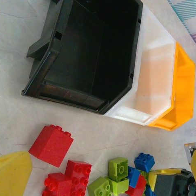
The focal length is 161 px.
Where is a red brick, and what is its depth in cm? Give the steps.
Pixel: (51, 144)
Endpoints: (43, 160), (61, 127)
Span in the image = sqrt((61 - 43)^2 + (160 - 127)^2) = 38 px
True span ≈ 4.3 cm
Depth = focal length * true span / span in the image = 161 * 4.3 / 38 = 18.2 cm
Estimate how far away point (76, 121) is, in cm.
25.2
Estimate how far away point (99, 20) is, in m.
0.286
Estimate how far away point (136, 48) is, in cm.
23.7
